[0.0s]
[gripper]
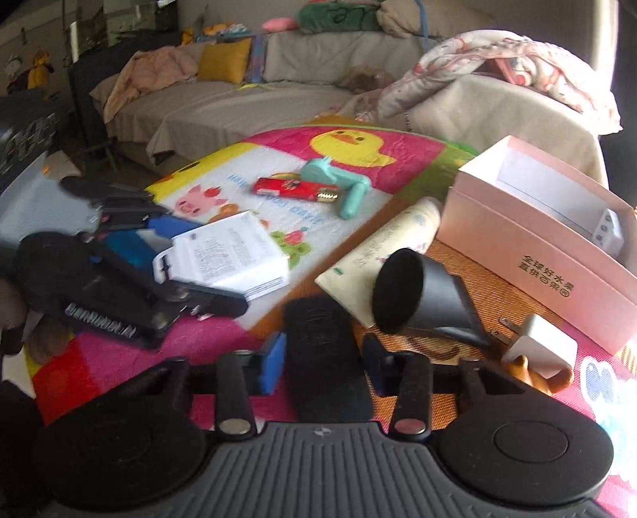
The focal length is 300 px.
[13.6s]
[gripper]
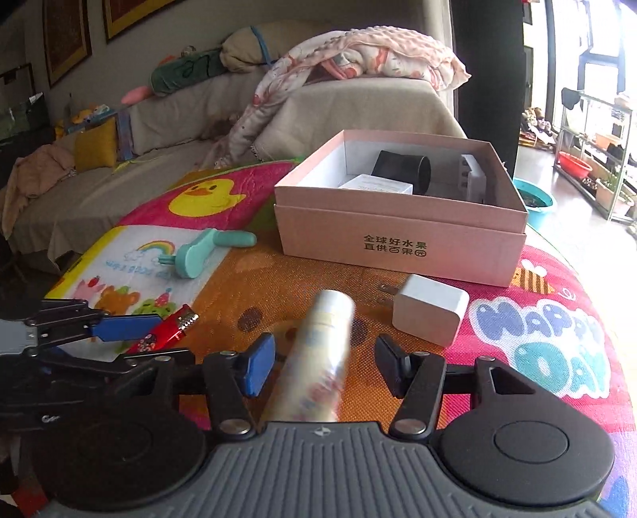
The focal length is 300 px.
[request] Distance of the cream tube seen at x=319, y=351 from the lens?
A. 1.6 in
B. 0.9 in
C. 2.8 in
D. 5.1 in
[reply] D
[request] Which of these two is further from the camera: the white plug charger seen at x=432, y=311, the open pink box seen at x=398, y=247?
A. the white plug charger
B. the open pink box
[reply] B
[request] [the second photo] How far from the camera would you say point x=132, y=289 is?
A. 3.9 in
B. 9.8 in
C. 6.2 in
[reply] B
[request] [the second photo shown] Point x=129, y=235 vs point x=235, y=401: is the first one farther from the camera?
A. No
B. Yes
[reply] B
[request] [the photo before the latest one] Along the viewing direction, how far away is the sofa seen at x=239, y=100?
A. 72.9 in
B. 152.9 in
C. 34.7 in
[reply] C
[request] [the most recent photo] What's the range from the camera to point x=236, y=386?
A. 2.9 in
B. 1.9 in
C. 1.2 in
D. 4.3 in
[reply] A
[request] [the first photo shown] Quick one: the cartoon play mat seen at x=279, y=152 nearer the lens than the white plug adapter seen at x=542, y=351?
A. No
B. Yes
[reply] A
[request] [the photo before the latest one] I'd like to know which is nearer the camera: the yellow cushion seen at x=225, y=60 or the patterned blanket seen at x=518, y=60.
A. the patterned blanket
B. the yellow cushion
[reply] A
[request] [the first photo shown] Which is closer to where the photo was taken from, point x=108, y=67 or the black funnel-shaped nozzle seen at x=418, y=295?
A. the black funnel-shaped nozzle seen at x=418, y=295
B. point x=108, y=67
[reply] A
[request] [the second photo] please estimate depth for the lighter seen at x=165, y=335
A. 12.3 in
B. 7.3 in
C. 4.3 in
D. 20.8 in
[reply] B
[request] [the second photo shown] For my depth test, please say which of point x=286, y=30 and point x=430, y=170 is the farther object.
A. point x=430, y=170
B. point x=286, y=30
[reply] B
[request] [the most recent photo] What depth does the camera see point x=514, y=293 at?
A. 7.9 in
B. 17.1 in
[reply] A
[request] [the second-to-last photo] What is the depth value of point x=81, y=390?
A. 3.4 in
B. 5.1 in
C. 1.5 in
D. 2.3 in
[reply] B
